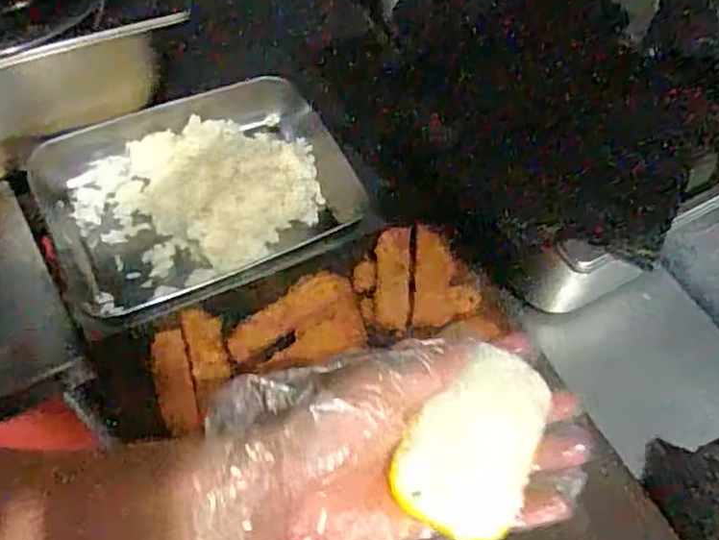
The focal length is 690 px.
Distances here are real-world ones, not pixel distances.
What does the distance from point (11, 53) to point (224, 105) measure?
0.195 metres

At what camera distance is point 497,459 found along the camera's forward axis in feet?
1.048

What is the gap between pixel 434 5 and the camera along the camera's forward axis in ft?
2.055

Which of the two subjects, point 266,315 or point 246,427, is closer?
point 246,427

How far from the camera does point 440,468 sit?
0.313 meters

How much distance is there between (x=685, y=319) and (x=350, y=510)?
0.396 m

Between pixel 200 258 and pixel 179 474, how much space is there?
31.8 centimetres

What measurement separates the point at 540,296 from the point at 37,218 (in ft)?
1.444

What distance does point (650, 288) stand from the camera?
23.23 inches

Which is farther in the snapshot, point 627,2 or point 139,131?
point 139,131

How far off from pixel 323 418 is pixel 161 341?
0.249 m

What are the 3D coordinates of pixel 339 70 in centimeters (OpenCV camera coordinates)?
(-1.9, -19.1, 66.0)

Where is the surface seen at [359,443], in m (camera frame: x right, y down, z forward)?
(0.000, 0.075, 0.297)

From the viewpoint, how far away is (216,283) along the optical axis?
546mm

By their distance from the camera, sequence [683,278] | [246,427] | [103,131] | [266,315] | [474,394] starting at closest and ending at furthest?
[246,427] < [474,394] < [266,315] < [683,278] < [103,131]

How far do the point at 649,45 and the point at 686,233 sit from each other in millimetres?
152

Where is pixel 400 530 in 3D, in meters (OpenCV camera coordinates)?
(0.018, 0.115, 0.305)

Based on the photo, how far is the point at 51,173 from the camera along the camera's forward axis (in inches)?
24.65

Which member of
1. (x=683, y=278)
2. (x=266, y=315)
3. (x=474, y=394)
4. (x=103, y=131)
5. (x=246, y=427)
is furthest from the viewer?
(x=103, y=131)

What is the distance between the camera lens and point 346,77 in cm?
66.6

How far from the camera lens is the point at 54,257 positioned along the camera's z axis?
1.936 feet

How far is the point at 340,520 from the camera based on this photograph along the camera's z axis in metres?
0.299
